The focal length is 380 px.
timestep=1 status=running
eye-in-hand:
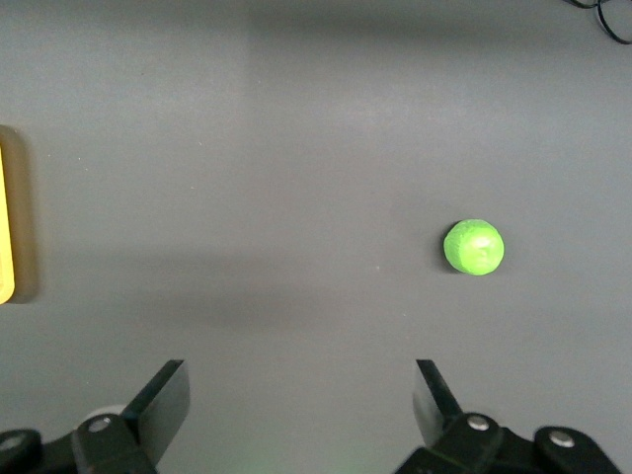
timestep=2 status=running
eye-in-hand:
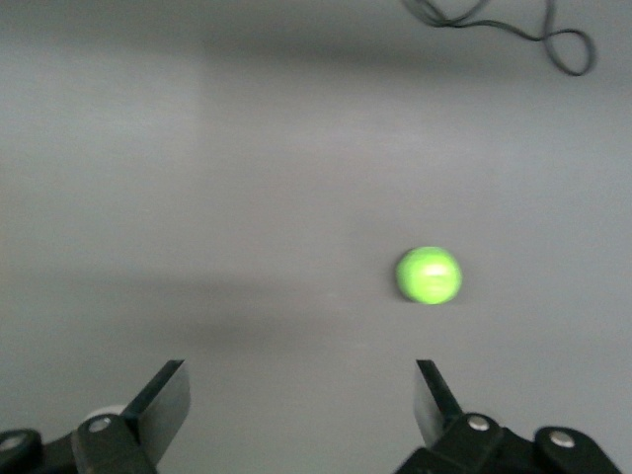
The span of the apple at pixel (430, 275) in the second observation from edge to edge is 84mm.
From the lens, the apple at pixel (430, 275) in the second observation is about 470mm away.
